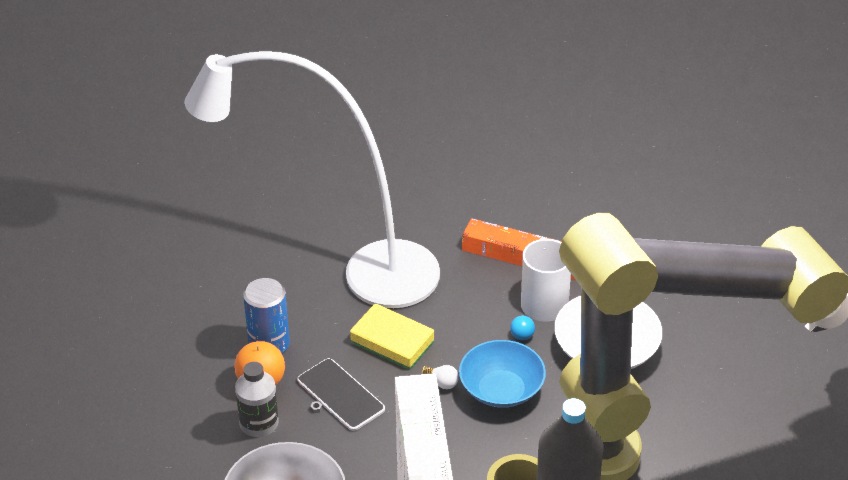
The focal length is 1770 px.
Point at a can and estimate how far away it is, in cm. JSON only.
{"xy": [266, 313], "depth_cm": 276.0}
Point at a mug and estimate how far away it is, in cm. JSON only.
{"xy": [544, 280], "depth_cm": 282.6}
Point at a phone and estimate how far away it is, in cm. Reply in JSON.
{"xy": [341, 394], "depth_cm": 276.6}
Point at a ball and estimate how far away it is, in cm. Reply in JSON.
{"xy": [522, 328], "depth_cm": 283.2}
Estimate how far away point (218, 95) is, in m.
2.72
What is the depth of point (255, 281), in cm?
278.8
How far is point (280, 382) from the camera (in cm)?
279.6
